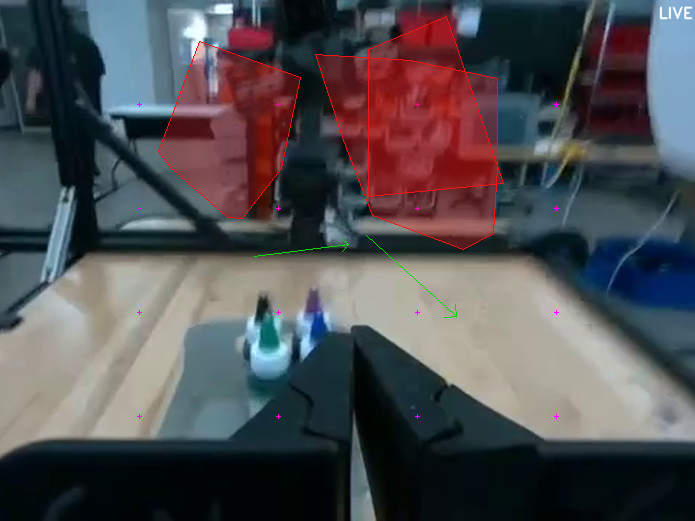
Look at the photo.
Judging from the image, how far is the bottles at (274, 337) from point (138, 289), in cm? Approximately 36.3cm
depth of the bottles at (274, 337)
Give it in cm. Approximately 33.7cm
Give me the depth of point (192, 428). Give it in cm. Approximately 37.6cm
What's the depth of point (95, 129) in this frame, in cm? Approximately 65.8cm
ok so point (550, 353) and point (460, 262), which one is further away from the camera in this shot Point (460, 262)
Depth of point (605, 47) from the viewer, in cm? Approximately 352.4cm
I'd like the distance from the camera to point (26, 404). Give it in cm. Approximately 39.7cm
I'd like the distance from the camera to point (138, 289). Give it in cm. Approximately 61.7cm
